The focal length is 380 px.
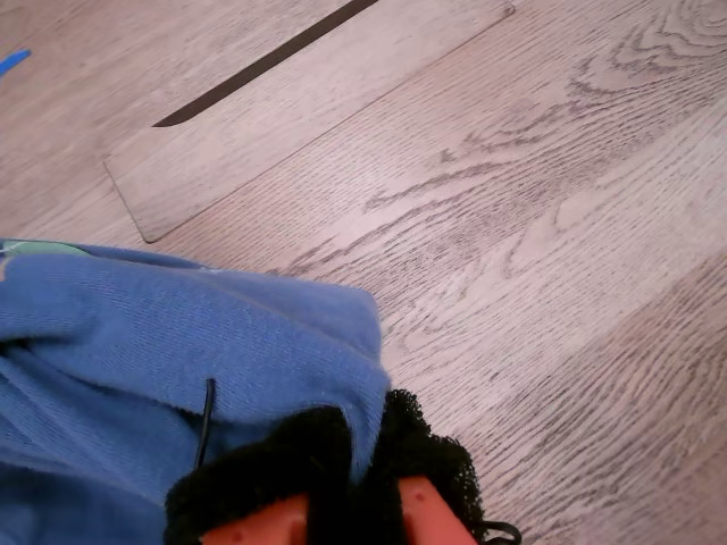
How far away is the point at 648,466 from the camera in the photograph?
196 millimetres

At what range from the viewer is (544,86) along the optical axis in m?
0.260

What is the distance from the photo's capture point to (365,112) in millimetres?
273

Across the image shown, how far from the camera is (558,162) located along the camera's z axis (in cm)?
24.6

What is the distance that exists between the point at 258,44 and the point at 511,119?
19.4cm

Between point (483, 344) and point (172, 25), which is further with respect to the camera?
point (172, 25)

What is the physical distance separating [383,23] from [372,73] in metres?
0.043

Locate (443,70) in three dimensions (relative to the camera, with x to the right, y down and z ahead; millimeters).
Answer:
(79, -142, 273)

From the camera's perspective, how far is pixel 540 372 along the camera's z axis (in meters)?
0.214

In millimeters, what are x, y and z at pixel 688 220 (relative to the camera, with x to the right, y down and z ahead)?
(210, -30, 224)

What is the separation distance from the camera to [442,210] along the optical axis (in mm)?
249

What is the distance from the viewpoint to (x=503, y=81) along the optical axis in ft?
0.869

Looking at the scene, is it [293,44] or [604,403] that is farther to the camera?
[293,44]

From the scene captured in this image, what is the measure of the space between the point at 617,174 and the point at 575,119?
0.146ft

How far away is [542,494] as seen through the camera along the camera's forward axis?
0.654 ft

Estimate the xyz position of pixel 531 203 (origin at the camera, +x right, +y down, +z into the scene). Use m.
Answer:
(0.125, -0.042, 0.242)

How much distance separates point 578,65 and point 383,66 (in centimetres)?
13.1

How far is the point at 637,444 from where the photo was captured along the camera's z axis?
0.655 ft

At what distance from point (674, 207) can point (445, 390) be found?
0.572 feet

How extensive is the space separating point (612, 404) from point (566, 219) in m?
0.108

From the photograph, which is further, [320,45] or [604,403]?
[320,45]
